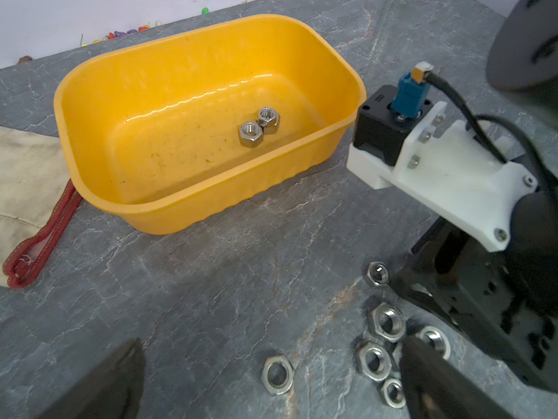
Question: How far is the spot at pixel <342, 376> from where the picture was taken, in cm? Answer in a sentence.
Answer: The spot at pixel <342, 376> is at a depth of 19.5 cm.

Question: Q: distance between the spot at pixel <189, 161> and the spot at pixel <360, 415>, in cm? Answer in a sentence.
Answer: Between the spot at pixel <189, 161> and the spot at pixel <360, 415>, the distance is 24.0 cm.

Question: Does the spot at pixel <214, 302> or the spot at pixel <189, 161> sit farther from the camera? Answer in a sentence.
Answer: From the camera's viewpoint, the farther of the spot at pixel <214, 302> and the spot at pixel <189, 161> is the spot at pixel <189, 161>.

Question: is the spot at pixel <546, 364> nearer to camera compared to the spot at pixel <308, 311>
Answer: yes

